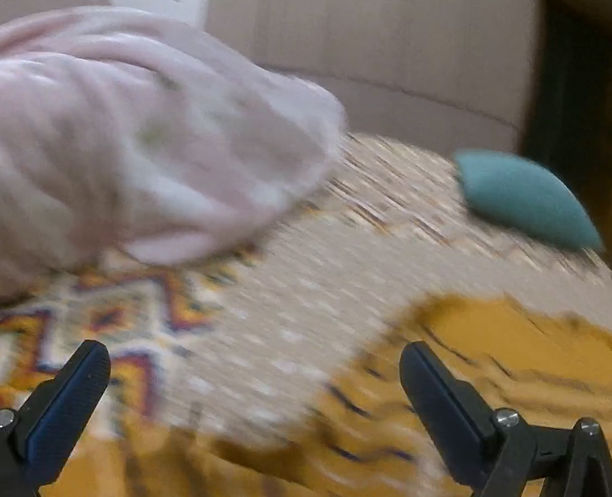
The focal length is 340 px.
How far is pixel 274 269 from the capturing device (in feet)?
1.352

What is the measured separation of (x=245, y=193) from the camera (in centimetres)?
43.3

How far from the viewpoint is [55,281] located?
12.22 inches

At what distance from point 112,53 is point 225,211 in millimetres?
236

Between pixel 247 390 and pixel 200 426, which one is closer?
pixel 200 426

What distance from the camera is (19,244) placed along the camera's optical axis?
9.82 inches

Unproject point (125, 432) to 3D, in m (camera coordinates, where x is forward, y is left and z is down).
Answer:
(0.190, 0.121, 0.131)

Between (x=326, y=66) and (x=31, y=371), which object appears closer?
(x=31, y=371)

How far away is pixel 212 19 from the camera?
5.898 feet

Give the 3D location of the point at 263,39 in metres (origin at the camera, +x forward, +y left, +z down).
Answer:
(1.844, 0.226, -1.305)

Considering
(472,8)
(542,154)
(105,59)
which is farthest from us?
(542,154)

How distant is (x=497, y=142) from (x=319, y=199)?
181.3 cm

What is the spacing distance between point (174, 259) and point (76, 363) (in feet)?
0.994

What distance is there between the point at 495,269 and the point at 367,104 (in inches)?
66.52

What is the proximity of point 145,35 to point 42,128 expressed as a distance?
207 millimetres

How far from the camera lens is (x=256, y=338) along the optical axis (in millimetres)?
305

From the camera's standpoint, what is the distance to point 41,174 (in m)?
0.245

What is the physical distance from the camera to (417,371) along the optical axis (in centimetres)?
9.7

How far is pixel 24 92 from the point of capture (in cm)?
21.4

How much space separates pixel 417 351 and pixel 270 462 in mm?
144

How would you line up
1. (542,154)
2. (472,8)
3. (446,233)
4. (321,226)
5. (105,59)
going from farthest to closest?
(542,154) → (472,8) → (446,233) → (321,226) → (105,59)

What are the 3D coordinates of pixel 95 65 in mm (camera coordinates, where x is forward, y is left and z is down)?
(277, 218, -199)

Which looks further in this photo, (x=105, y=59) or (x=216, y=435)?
(x=105, y=59)
